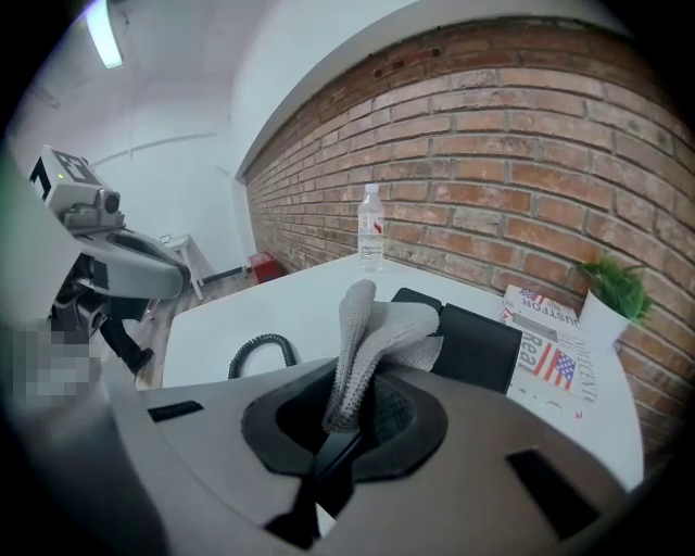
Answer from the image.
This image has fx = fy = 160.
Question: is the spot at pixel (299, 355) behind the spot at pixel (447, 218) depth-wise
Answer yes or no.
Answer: no

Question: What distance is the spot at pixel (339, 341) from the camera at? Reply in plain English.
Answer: From the viewpoint of this photo, the spot at pixel (339, 341) is 23.5 centimetres away.

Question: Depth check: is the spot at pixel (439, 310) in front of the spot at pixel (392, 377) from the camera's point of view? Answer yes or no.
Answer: no

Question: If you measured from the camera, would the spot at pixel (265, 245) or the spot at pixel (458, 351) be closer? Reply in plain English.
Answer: The spot at pixel (265, 245) and the spot at pixel (458, 351) differ in depth, and the closer of them is the spot at pixel (458, 351).

